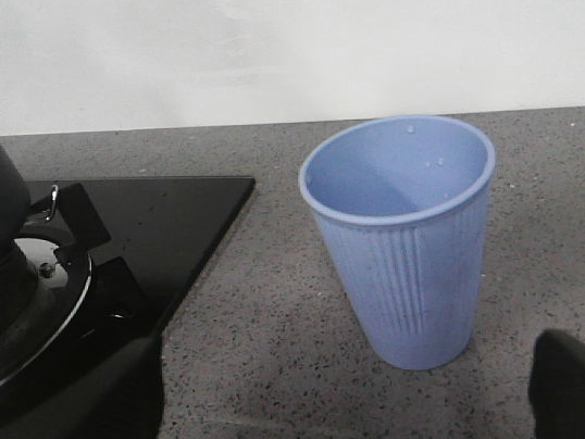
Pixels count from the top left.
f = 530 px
The light blue ribbed cup @ x=402, y=250 — how wide is it in reality?
A: 5.7 inches
B: 1.3 inches
C: 12.0 inches
D: 2.7 inches
-> D
How far does the camera sit from the light blue ribbed cup @ x=402, y=250?
A: 7.8 inches
B: 1.0 inches
C: 4.0 inches
D: 2.0 inches
-> A
Length of the light blue ribbed cup @ x=402, y=250 (longest side)?
A: 3.0 inches
B: 2.0 inches
C: 4.6 inches
-> C
